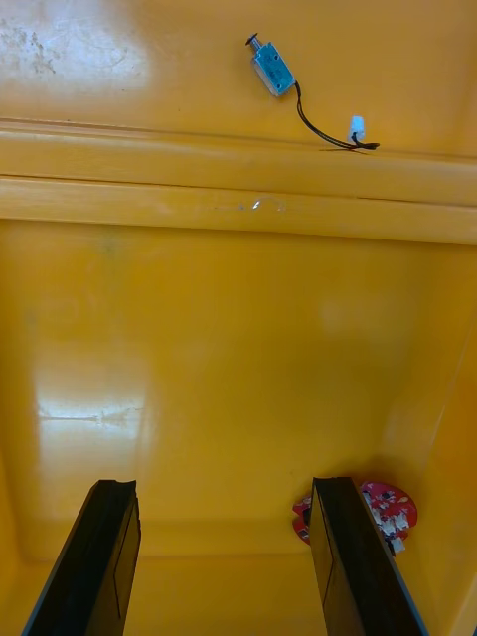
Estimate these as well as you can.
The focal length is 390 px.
* **pixel [25, 439] depth estimate:** 25.6 centimeters.
* **pixel [412, 539] depth estimate:** 30.1 centimeters.
* **pixel [306, 456] depth estimate:** 27.7 centimeters.
* **pixel [197, 172] depth estimate:** 14.0 centimeters.
* **pixel [343, 408] depth estimate:** 26.4 centimeters.
* **pixel [250, 576] depth estimate:** 29.9 centimeters.
